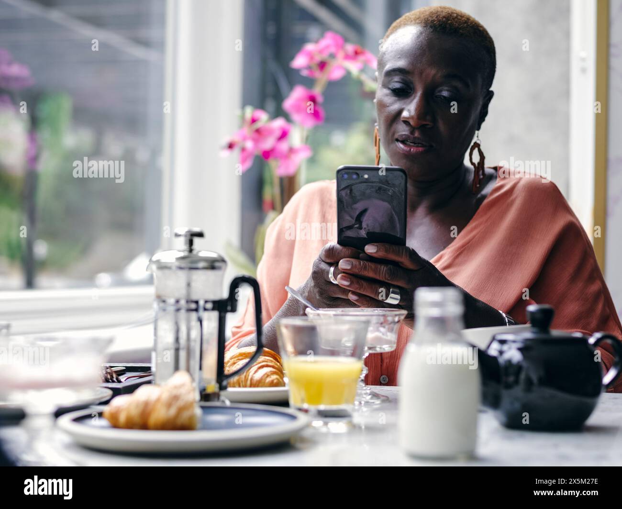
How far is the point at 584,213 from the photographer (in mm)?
2379

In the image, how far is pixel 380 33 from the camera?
10.8ft

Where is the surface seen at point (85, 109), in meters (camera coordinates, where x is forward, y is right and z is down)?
(2.48, -0.76, -0.49)

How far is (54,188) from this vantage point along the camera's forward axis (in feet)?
7.70

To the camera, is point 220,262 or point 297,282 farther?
point 297,282

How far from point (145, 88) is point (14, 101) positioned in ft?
2.22

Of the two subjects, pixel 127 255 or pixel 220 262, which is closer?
pixel 220 262

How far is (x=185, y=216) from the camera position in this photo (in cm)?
282

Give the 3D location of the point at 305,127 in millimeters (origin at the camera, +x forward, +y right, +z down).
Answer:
(2346, -19, -404)

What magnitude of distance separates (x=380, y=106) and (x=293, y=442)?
1077mm

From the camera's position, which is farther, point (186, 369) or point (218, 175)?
point (218, 175)

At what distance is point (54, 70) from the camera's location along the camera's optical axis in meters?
2.34

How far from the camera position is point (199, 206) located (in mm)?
2863

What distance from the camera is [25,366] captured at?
853 mm

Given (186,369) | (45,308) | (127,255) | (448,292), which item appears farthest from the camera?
(127,255)

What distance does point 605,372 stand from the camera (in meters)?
1.37

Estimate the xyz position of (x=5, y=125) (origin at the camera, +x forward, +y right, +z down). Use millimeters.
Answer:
(2135, -883, -374)

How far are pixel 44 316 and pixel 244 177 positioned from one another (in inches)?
41.8

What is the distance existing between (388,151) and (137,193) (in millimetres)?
1328

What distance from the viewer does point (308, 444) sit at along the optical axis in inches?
30.7

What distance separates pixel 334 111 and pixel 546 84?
33.8 inches

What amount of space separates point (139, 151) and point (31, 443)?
210 cm

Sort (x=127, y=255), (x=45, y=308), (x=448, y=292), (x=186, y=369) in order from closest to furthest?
(x=448, y=292)
(x=186, y=369)
(x=45, y=308)
(x=127, y=255)
